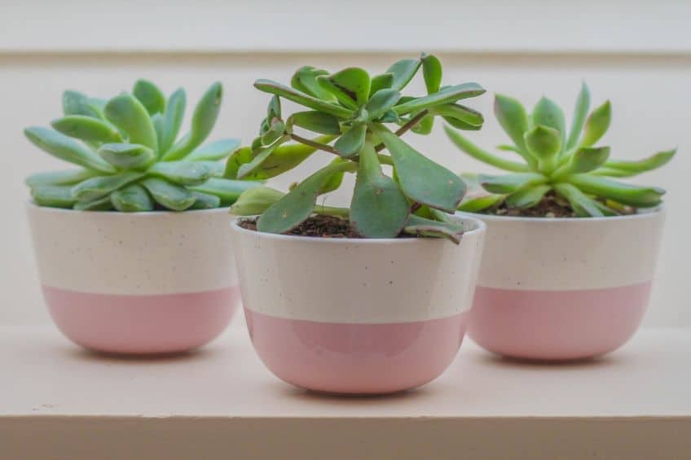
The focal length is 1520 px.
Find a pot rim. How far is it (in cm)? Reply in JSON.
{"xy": [355, 241], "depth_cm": 67.1}
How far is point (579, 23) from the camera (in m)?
0.917
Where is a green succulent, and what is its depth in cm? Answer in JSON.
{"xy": [357, 149], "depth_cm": 67.0}
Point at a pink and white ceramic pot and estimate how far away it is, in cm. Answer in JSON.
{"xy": [357, 308], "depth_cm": 67.9}
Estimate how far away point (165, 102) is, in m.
0.827
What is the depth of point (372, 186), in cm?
67.9
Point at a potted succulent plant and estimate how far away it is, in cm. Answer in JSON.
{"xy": [363, 250], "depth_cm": 67.2}
